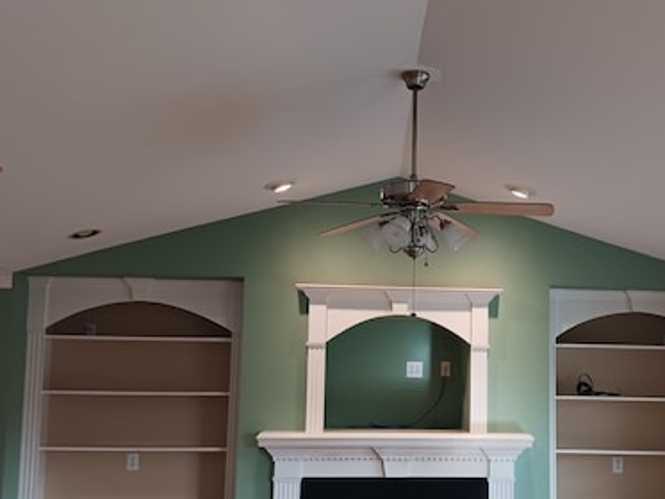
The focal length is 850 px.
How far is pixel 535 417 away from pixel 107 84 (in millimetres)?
3564

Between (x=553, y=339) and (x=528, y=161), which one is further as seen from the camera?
(x=553, y=339)

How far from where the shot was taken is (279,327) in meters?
5.67

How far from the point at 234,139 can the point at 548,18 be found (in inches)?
70.4

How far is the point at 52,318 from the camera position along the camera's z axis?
594cm

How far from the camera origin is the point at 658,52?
304 cm

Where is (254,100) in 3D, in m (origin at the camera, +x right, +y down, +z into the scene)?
(-0.34, -0.65, 3.82)

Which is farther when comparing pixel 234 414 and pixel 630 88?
pixel 234 414

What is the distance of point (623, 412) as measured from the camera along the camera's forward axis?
6057 mm

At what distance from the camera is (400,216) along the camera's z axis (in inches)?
139

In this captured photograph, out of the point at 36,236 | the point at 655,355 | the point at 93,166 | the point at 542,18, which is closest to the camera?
the point at 542,18

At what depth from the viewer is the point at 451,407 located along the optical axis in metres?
5.94

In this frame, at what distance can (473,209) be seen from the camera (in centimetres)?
350

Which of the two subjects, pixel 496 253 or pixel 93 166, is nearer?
pixel 93 166

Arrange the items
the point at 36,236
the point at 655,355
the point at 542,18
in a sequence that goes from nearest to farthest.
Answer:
the point at 542,18 → the point at 36,236 → the point at 655,355

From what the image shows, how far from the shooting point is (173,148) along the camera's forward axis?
4191mm

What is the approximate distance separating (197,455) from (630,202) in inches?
137

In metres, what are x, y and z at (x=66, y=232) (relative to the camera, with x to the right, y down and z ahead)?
(-1.56, -0.09, 5.24)

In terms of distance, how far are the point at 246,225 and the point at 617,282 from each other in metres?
2.57

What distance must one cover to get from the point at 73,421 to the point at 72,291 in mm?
972

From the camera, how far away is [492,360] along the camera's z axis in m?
5.60

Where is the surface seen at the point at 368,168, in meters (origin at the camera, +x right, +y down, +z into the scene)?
(0.23, -0.52, 5.47)

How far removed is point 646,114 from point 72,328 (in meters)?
4.40
